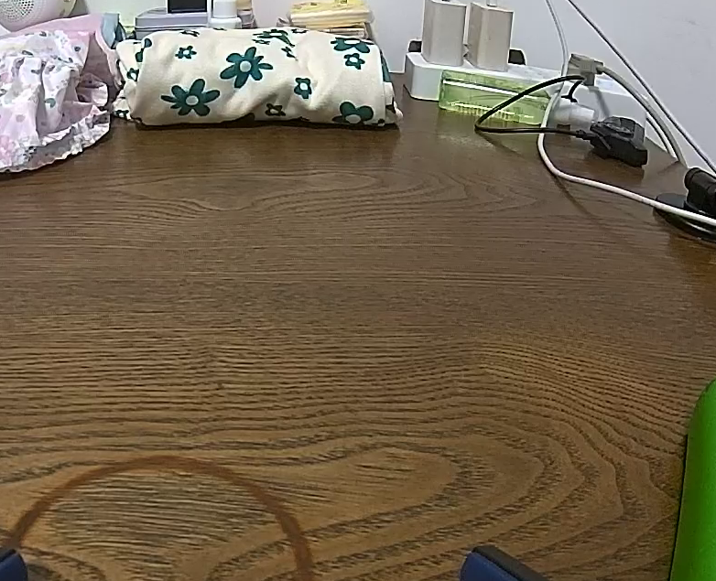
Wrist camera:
(1) How far is point (167, 167) from where the picture was taken? A rough figure will do.
Solution: 383 mm from the camera.
(2) point (460, 391) or point (313, 64) nearer to camera
Solution: Going with point (460, 391).
(3) is the camera less than 800 mm away from point (615, 251)
Solution: Yes
(4) how far away is point (338, 541) from the camera in this shot
A rough figure will do.
Solution: That's 164 mm.
